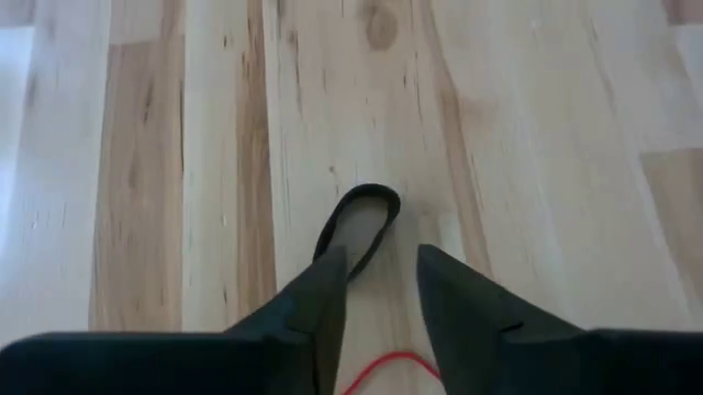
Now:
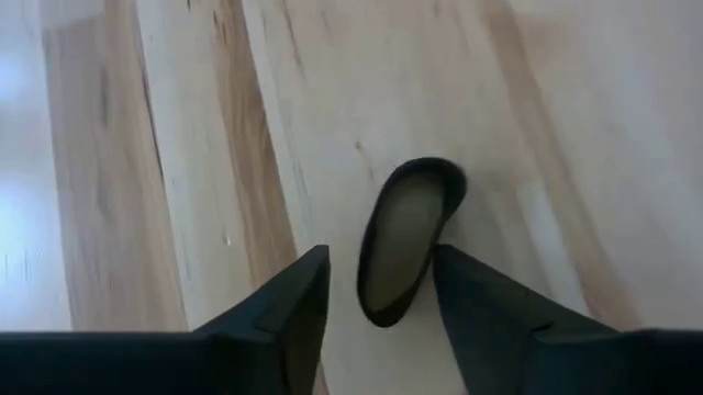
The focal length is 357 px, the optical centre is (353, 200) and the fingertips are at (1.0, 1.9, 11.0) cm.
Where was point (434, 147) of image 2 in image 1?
[385, 177]
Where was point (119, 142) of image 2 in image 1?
[154, 138]
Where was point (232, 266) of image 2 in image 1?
[223, 242]
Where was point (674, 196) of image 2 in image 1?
[548, 240]
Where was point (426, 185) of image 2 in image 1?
[373, 203]
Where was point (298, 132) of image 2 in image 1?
[290, 152]
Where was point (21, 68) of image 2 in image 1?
[85, 68]
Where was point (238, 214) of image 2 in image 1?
[235, 203]
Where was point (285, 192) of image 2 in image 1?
[273, 194]
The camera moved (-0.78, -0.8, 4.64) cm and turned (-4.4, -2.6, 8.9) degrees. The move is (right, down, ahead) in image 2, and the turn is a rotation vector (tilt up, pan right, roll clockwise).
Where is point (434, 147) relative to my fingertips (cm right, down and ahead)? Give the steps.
Same point in image 1: (385, 177)
Lens distortion: small
Without the rotation = (385, 177) rotated by (4.4, 2.6, -8.9) degrees = (396, 143)
Disparity in x = 396 - 434 = -38 px
Pixels from centre = 396 - 353 = 43 px
Depth = (focal length × move right - pixels from centre × move ahead) / disparity = (357 × (-0.78) - 43 × 4.64) / (-38) = (-278.46 - 199.52) / (-38) = -477.98 / (-38) = 12.6 cm
Right of the camera = (x - centre x) × depth / focal length = (434 - 353) × 12.6 / 357 = 2.9 cm
Down from the camera = (y - centre y) × depth / focal length = (147 - 200) × 12.6 / 357 = -1.9 cm
Offset = (right, down, depth) - fingertips = (2.9, -1.9, 12.6) - (1.0, 1.9, 11.0) = (1.9, -3.8, 1.6) cm
Would the fingertips close on that exact spot? no
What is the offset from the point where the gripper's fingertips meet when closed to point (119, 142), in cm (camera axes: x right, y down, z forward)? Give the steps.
Same point in image 1: (154, 138)
Lens distortion: small
Without the rotation = (154, 138) rotated by (4.4, 2.6, -8.9) degrees = (163, 141)
Disparity in x = 163 - 119 = 44 px
Pixels from centre = 163 - 353 = -190 px
Depth = (focal length × move right - pixels from centre × move ahead) / disparity = (357 × (-0.78) - (-190) × 4.64) / 44 = (-278.46 - (-881.6)) / 44 = 603.14 / 44 = 13.7 cm
Right of the camera = (x - centre x) × depth / focal length = (119 - 353) × 13.7 / 357 = -9.0 cm
Down from the camera = (y - centre y) × depth / focal length = (142 - 200) × 13.7 / 357 = -2.2 cm
Offset = (right, down, depth) - fingertips = (-9.0, -2.2, 13.7) - (1.0, 1.9, 11.0) = (-10.0, -4.1, 2.7) cm
Would the fingertips close on that exact spot? no
